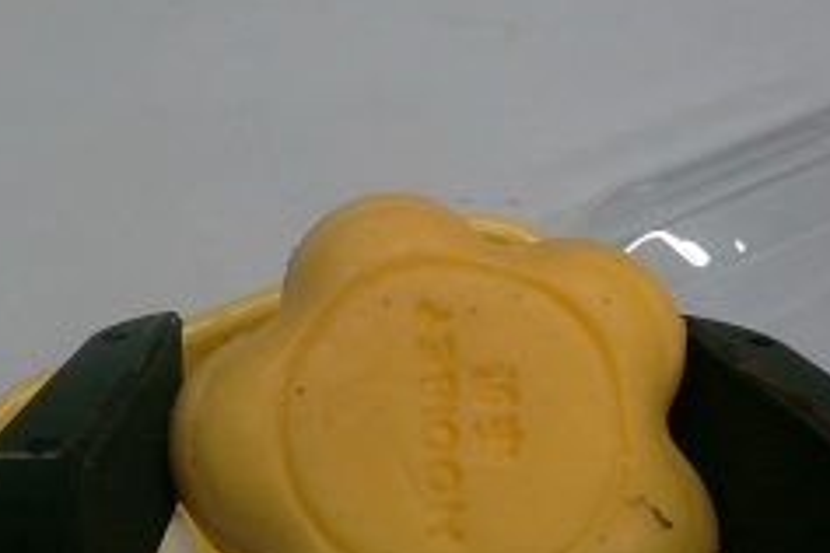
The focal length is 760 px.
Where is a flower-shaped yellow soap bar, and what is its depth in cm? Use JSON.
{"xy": [429, 467], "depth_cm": 7.5}
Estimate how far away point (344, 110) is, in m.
0.228
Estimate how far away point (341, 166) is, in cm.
21.8
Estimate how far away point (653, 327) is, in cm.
8.5
